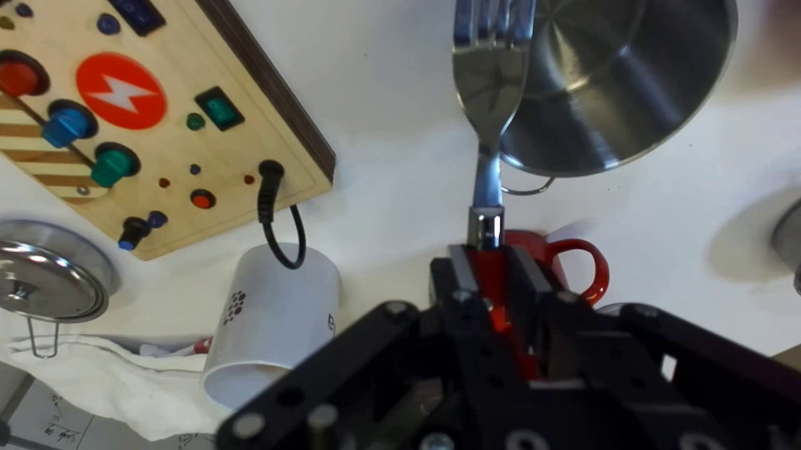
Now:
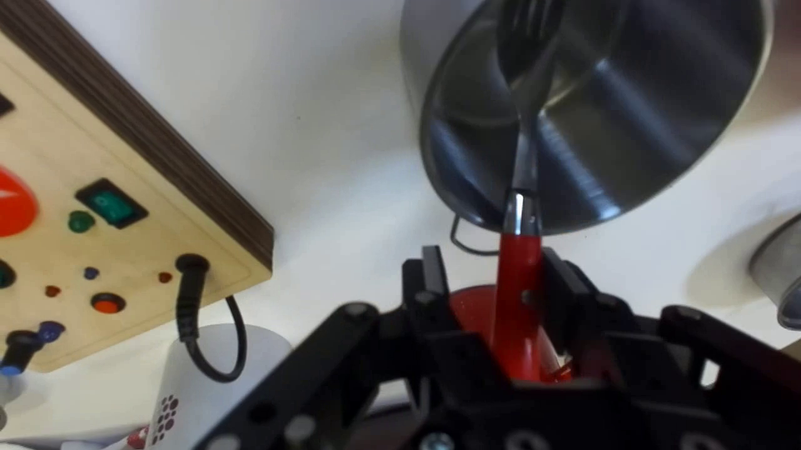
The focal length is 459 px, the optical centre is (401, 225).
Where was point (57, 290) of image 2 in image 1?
[168, 182]
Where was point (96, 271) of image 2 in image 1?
[199, 168]
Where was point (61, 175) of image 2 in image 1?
[187, 81]
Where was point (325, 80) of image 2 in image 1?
[390, 22]
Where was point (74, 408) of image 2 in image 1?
[156, 311]
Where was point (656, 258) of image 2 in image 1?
[678, 219]
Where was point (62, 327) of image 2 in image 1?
[165, 218]
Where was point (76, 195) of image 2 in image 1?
[195, 98]
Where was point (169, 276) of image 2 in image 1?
[252, 179]
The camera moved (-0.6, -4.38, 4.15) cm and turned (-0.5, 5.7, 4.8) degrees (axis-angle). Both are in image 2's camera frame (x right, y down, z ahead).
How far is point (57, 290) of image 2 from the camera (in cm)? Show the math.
Same point in image 1: (168, 182)
Lens distortion: small
With the camera's turn undone = (168, 182) rotated by (0.5, -5.7, -4.8) degrees = (104, 198)
Parallax in y = 198 − 290 = -92 px
Pixels from centre = 198 − 225 = -27 px
Depth = (focal length × move down − pixels from centre × move ahead) ÷ parallax = (459 × (-4.38) − (-27) × 4.15) ÷ (-92) = (-2010.42 − (-112.05)) ÷ (-92) = -1898.37 ÷ (-92) = 20.6 cm
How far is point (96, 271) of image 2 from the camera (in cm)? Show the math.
Same point in image 1: (199, 168)
Lens distortion: small
With the camera's turn undone = (199, 168) rotated by (0.5, -5.7, -4.8) degrees = (137, 181)
Parallax in y = 181 − 271 = -90 px
Pixels from centre = 181 − 225 = -44 px
Depth = (focal length × move down − pixels from centre × move ahead) ÷ parallax = (459 × (-4.38) − (-44) × 4.15) ÷ (-90) = (-2010.42 − (-182.6)) ÷ (-90) = -1827.82 ÷ (-90) = 20.3 cm
